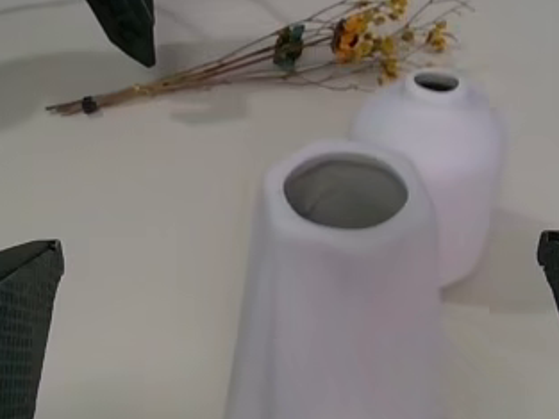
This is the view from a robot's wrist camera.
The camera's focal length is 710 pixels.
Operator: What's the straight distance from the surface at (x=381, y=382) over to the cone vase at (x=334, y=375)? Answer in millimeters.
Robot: about 13 millimetres
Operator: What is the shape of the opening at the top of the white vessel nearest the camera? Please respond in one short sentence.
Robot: The opening is round.
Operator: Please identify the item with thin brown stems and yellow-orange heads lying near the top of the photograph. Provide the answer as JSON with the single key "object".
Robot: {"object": "bunch of dried flowers"}
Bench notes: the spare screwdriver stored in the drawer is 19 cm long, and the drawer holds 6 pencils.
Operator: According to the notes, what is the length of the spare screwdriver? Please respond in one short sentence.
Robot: The spare screwdriver is 19 cm long.
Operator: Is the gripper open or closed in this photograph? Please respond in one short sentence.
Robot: The gripper is open.
